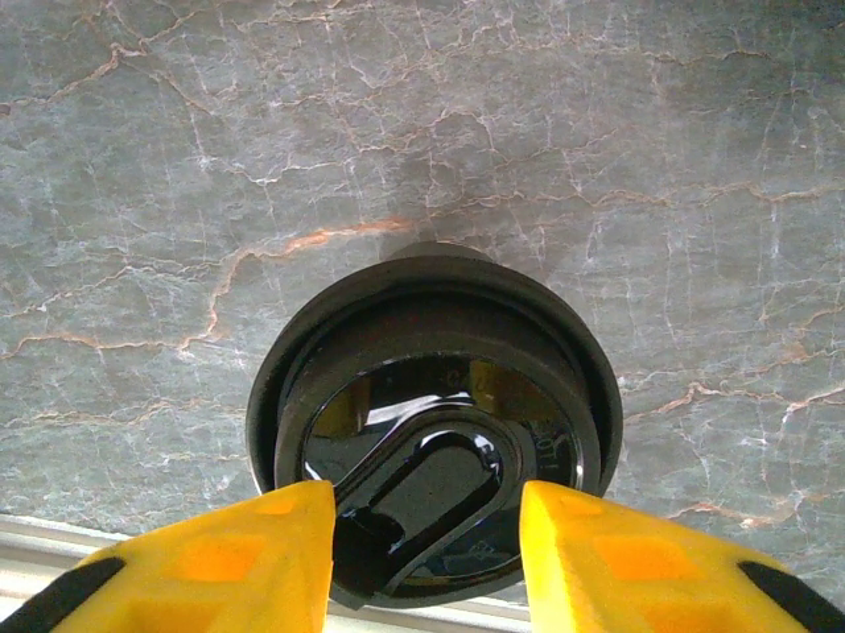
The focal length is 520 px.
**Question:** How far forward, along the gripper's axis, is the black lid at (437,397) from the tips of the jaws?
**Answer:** 2.0 cm.

